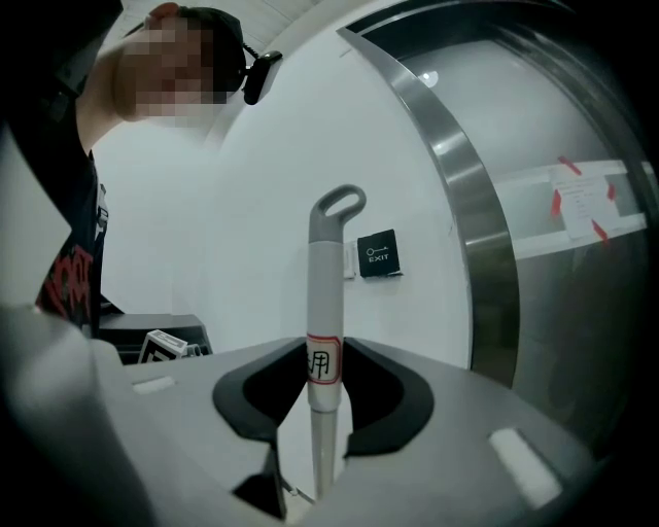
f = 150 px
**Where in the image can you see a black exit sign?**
[377, 252]

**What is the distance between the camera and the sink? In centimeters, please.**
Not in frame

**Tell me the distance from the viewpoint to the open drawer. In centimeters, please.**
No open drawer in this image

